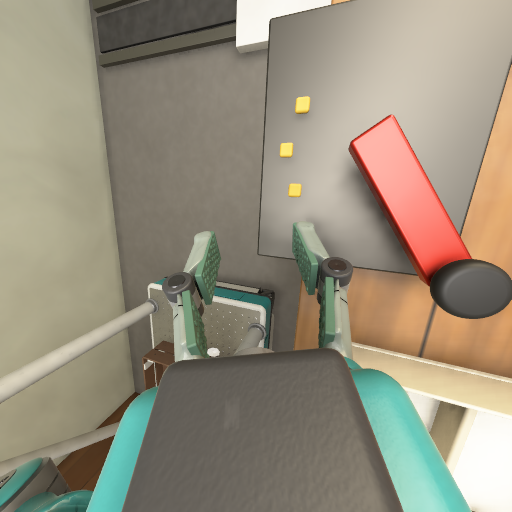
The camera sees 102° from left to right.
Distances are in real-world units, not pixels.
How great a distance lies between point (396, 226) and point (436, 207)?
18 mm

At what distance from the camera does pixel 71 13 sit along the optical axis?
0.94m

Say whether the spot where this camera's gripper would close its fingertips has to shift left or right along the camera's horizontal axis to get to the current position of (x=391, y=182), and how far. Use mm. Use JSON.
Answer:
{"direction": "right", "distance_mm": 70}

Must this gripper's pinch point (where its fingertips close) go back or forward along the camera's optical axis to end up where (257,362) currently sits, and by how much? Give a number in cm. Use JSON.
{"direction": "back", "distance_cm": 10.2}

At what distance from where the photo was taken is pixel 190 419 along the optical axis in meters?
0.03

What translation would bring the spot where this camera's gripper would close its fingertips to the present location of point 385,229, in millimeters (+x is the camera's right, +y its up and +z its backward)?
(93, 16, -11)

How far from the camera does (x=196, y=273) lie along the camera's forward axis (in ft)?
0.35

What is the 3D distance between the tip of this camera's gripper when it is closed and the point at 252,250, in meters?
0.87

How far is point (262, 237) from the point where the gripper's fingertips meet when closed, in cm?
4.5

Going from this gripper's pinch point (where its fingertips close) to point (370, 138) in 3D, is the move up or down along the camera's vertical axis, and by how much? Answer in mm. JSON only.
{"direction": "up", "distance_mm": 57}

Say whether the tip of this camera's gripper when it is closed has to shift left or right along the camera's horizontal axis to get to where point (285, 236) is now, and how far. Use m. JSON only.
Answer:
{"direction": "right", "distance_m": 0.025}

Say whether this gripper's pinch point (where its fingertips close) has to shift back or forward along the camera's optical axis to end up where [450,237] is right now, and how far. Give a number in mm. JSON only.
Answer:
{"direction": "back", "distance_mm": 34}

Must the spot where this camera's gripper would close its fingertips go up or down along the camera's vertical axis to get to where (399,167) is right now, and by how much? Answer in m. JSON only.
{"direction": "up", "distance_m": 0.042}

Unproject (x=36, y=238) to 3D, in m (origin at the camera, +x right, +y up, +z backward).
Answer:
(-0.981, 0.078, -0.922)

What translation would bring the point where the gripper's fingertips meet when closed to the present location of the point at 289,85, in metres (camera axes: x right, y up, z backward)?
(0.024, 0.119, -0.011)

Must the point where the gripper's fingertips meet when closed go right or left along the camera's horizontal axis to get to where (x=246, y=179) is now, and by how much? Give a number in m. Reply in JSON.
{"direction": "left", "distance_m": 0.043}

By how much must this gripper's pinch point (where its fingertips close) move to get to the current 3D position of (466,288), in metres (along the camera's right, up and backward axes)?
(0.094, -0.017, 0.044)

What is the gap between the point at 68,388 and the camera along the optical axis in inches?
44.26

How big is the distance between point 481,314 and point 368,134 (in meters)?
0.10

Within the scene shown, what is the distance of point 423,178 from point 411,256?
4.0 cm
